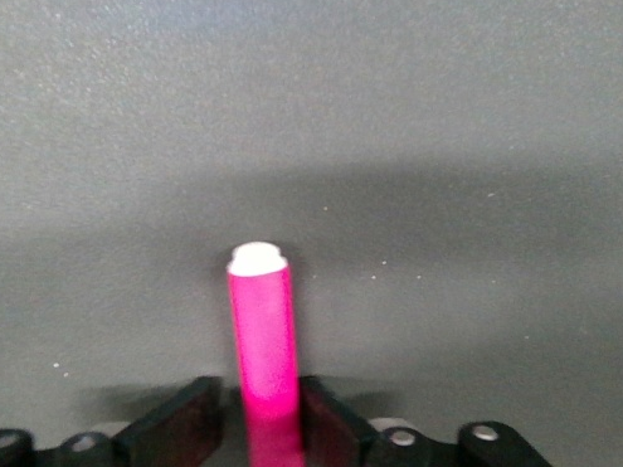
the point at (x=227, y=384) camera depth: 15 cm.
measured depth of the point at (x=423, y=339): 15 cm.
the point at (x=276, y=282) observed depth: 12 cm.
